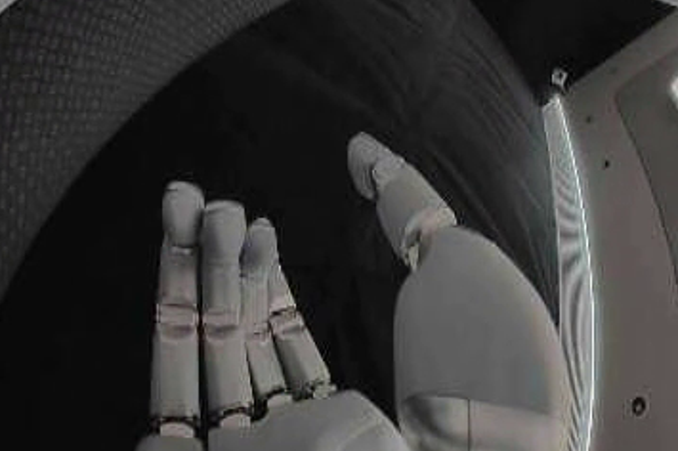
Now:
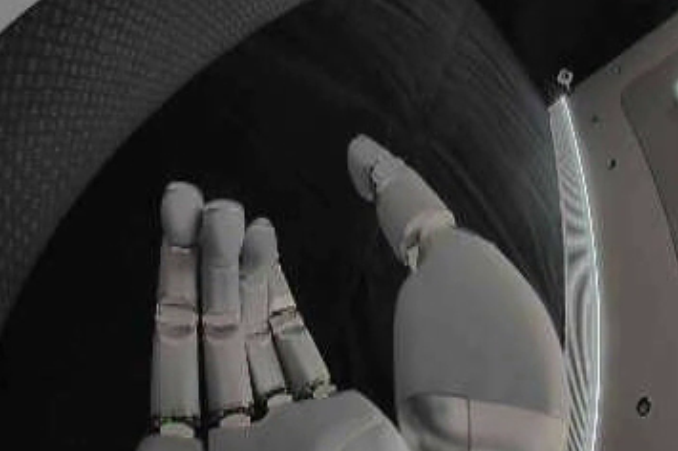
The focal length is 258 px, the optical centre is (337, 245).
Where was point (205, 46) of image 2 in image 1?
[189, 45]
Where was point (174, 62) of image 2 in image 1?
[156, 61]
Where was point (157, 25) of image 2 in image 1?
[137, 24]
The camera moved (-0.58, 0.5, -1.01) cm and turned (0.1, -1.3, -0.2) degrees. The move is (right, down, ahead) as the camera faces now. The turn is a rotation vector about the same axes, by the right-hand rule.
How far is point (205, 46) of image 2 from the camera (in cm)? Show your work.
In image 1: (189, 45)
Lens distortion: too large to triangulate
Estimated depth ≈ 21.8 cm
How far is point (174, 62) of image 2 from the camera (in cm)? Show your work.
In image 1: (156, 61)
Lens distortion: too large to triangulate
Estimated depth ≈ 19.4 cm
